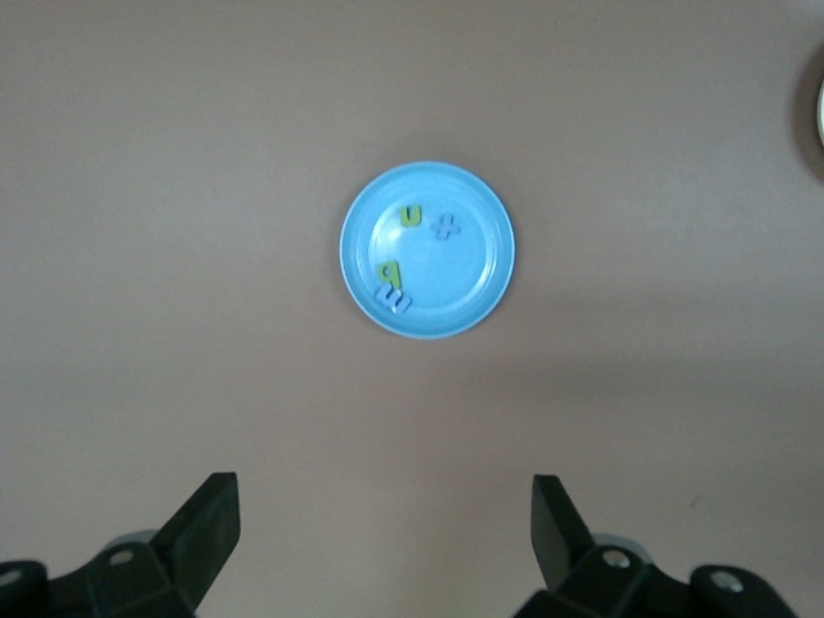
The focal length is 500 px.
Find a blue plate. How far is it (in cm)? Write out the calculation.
Position in the image: (428, 238)
Edges: (427, 162), (427, 337)
Apparent size = 337 - 162 = 175 px
Real size: about 19.9 cm
Depth = focal length * real size / apparent size = 500 * 19.9 / 175 = 56.9 cm
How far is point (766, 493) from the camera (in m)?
0.63
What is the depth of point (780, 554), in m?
0.64
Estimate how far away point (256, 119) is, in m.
0.58
